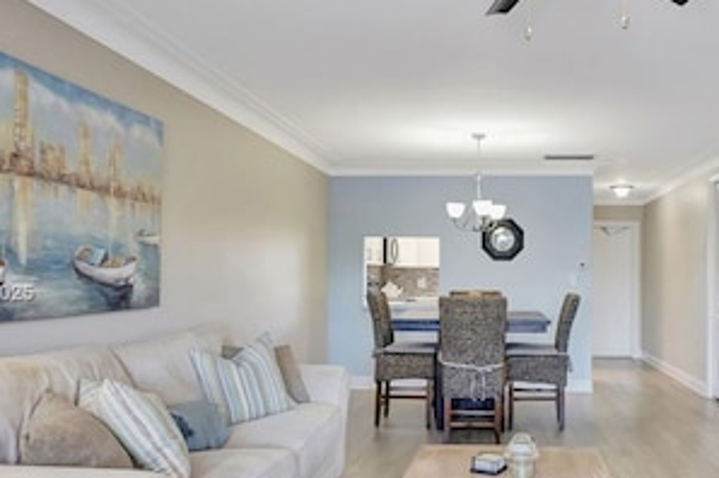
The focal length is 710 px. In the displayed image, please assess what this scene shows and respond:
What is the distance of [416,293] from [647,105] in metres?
3.83

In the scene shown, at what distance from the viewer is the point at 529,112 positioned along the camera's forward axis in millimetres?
5097

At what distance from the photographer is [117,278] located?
12.2 feet

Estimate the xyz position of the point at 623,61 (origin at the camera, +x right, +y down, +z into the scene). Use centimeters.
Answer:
(149, -100, 386)

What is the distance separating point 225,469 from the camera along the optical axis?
2.70 metres

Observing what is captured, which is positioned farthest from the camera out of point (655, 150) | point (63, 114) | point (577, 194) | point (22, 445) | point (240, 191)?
point (577, 194)

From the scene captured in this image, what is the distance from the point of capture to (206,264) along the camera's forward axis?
189 inches

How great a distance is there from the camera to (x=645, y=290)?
32.3ft

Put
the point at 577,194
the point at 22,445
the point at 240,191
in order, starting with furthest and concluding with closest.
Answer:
the point at 577,194 > the point at 240,191 > the point at 22,445

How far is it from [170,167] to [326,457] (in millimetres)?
1874

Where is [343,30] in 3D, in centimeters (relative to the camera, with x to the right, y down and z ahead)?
(-4, -101, 365)

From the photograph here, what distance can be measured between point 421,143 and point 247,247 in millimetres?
1894

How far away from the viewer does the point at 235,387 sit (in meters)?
3.66

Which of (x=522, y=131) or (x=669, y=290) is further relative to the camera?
(x=669, y=290)

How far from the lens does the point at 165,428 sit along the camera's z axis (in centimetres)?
262

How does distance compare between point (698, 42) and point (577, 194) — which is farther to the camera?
point (577, 194)

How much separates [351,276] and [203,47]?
425cm

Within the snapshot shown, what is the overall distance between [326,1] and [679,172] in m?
5.60

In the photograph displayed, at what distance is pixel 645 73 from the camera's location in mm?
4042

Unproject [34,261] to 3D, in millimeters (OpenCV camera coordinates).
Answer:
(-1258, 107, 3157)

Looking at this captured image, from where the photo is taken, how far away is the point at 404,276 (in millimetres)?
7994

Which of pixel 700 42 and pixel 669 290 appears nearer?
pixel 700 42

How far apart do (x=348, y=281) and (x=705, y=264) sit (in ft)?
12.6
